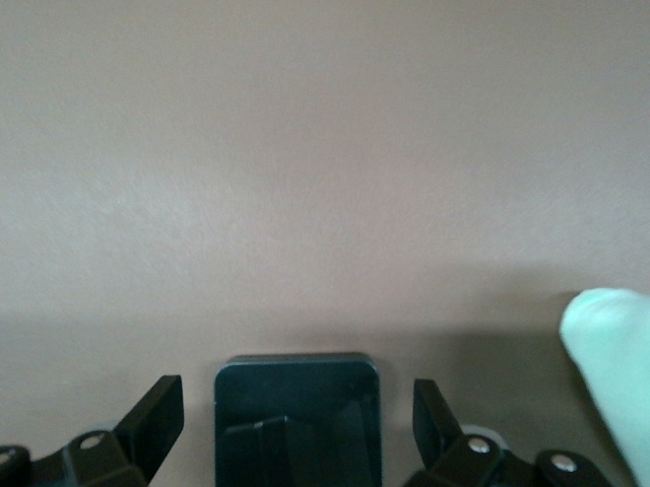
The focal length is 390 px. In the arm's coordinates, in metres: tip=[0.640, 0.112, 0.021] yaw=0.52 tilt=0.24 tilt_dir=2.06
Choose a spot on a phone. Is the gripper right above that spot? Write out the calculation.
Phone: at (297, 406)
Spot straight below the gripper: (303, 379)
Gap right in the image ≈ -0.004 m
Gap up in the image ≈ -0.013 m
Image right, in the arm's axes = (cos(yaw), sin(yaw)) = (cos(0.52), sin(0.52)) = (0.868, 0.497)
Image up, in the arm's axes = (-sin(yaw), cos(yaw)) = (-0.497, 0.868)
Move = gap right * image right + gap up * image up = -0.004 * (0.868, 0.497) + (-0.013) * (-0.497, 0.868) = (0.003, -0.013) m
Goal = tip + move = (0.640, 0.112) + (0.003, -0.013) = (0.643, 0.099) m
Length of the move = sqrt(0.003^2 + (-0.013)^2) = 0.013 m
Lined up (within 0.02 m)? 0.013 < 0.02, so yes
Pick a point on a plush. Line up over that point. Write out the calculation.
Plush: at (609, 354)
Spot straight below the gripper: (303, 379)
Gap right in the image ≈ 0.121 m
Gap up in the image ≈ 0.012 m
Image right, in the arm's axes = (cos(yaw), sin(yaw)) = (cos(0.52), sin(0.52)) = (0.868, 0.497)
Image up, in the arm's axes = (-sin(yaw), cos(yaw)) = (-0.497, 0.868)
Move = gap right * image right + gap up * image up = 0.121 * (0.868, 0.497) + 0.012 * (-0.497, 0.868) = (0.099, 0.071) m
Goal = tip + move = (0.640, 0.112) + (0.099, 0.071) = (0.739, 0.183) m
Length of the move = sqrt(0.099^2 + 0.071^2) = 0.122 m
Lined up before moving (within 0.02 m)? 0.122 >= 0.02, so no
